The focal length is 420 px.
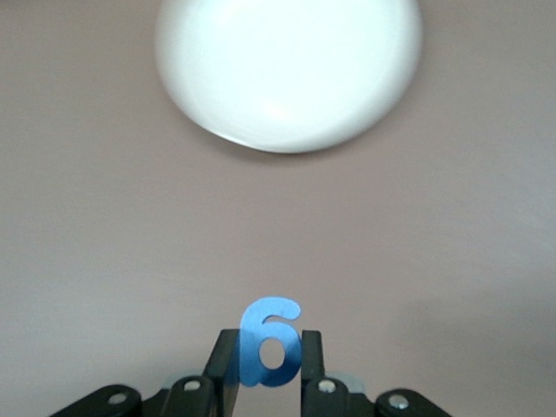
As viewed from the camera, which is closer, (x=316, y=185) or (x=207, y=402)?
(x=207, y=402)

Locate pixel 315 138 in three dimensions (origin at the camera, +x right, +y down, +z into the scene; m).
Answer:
(0.029, -0.053, 0.313)

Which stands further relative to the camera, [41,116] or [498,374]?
[41,116]

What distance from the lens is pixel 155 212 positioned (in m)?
0.35

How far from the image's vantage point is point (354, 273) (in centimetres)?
30.5

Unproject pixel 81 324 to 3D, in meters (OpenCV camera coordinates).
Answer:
(-0.158, 0.093, 0.340)

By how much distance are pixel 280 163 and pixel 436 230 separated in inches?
5.09

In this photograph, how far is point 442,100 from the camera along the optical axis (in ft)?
1.04

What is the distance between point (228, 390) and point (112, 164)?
279 millimetres

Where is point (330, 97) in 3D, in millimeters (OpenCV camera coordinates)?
(42, -88, 329)

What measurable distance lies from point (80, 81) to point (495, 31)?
0.36 m

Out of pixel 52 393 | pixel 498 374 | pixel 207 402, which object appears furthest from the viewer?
pixel 52 393

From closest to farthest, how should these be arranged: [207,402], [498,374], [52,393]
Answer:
[207,402] < [498,374] < [52,393]

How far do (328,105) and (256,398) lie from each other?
0.742 feet

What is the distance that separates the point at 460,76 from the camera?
31.7 cm

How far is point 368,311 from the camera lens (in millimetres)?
297

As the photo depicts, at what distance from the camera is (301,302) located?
0.31 meters

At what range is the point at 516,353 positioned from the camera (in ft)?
0.89

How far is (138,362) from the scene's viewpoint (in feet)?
1.06

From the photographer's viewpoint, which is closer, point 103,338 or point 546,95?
point 546,95

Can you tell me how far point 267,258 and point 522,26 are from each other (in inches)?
10.57

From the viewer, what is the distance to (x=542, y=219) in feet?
0.94

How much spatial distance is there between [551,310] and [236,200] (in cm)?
23.9
